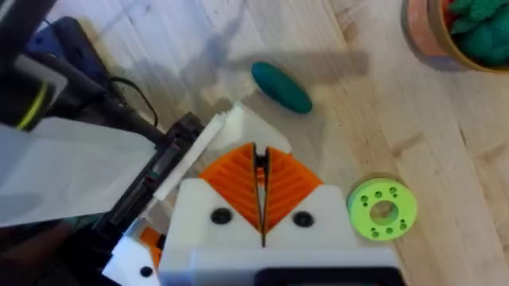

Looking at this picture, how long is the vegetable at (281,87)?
91 mm.
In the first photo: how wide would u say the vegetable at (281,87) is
34 mm.
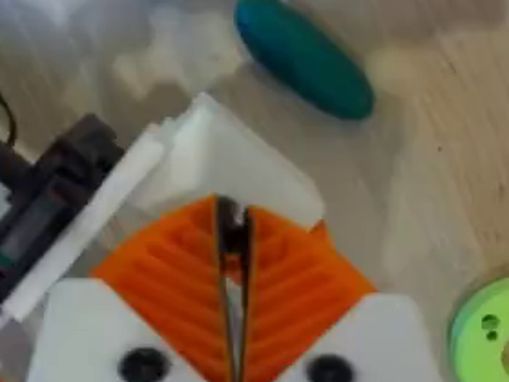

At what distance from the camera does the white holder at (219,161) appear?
201 mm.
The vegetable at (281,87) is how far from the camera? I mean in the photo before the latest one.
346 mm.
